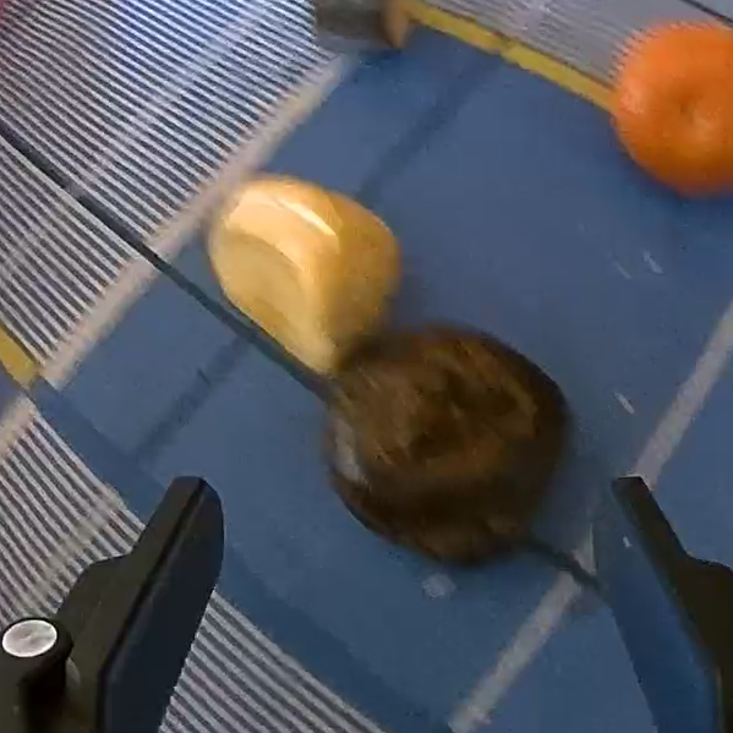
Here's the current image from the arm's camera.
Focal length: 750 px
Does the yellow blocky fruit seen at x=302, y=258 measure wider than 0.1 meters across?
no

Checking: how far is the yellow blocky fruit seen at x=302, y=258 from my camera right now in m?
0.157

